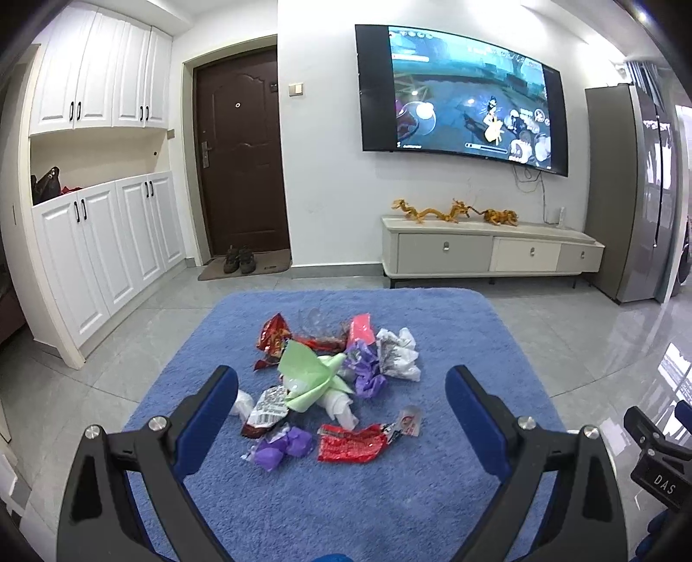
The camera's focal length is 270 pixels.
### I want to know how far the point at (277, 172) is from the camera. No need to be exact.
2.04 m

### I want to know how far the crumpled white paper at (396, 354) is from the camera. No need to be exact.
0.33 m

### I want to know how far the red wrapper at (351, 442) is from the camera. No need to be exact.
0.24 m

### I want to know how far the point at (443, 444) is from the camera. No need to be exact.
0.24 m

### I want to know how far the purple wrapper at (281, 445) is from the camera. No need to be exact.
0.23 m

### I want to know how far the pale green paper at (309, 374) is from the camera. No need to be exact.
0.27 m

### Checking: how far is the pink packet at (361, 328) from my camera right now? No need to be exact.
0.39 m

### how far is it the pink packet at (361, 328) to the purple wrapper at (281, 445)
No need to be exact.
0.21 m

